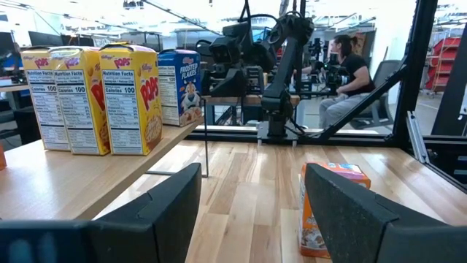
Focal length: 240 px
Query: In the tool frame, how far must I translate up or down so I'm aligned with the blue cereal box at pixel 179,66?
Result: 1.0 inches up
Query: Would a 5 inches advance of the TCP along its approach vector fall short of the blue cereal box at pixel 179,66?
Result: yes
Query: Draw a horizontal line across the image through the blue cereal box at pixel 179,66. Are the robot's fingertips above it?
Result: no
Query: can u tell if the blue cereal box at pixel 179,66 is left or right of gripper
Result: left
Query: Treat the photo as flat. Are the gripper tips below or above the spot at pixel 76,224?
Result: above
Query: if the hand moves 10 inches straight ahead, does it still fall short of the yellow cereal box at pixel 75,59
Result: no
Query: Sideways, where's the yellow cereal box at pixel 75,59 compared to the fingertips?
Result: 7.2 inches left
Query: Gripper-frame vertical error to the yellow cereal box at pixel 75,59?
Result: 1.7 inches up
